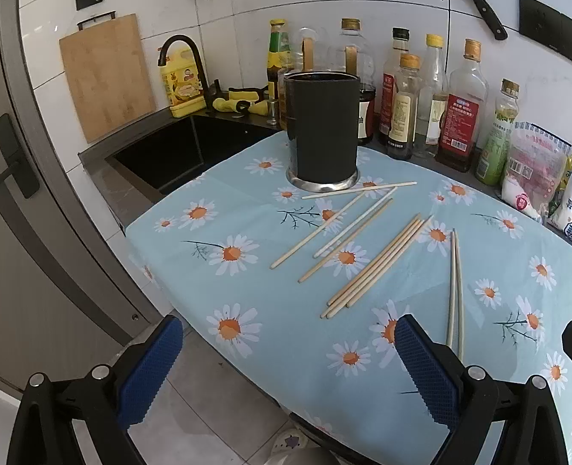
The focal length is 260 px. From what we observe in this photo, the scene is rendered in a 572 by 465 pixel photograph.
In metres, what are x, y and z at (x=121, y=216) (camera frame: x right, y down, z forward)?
(-0.289, -0.030, 0.396)

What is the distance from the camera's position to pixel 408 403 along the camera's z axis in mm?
169

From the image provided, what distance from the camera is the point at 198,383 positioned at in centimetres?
95.8

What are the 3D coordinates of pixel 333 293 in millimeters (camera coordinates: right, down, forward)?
(49, 62, 259)

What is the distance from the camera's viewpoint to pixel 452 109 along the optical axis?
1.198 ft

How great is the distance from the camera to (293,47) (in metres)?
0.542

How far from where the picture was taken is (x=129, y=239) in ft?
1.168

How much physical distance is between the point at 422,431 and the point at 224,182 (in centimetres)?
42.8

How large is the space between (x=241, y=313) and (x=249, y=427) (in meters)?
0.894

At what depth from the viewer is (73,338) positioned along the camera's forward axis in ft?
2.584

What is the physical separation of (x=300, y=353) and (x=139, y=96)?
0.843 m

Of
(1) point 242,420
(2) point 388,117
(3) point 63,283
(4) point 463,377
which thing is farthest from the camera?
(1) point 242,420

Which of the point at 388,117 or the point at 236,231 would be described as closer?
the point at 236,231

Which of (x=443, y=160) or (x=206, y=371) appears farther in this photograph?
(x=206, y=371)

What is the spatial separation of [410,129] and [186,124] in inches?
26.95

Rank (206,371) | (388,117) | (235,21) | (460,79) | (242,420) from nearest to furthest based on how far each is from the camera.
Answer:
(460,79)
(388,117)
(235,21)
(242,420)
(206,371)

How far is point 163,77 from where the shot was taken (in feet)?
2.235

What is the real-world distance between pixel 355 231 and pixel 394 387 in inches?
7.47

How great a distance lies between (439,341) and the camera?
20.5 centimetres

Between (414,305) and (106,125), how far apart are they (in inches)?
34.44

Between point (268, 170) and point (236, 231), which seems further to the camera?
point (268, 170)

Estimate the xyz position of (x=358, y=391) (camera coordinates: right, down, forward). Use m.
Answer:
(0.060, 0.132, 0.184)

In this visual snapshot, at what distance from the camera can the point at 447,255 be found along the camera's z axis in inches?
11.00
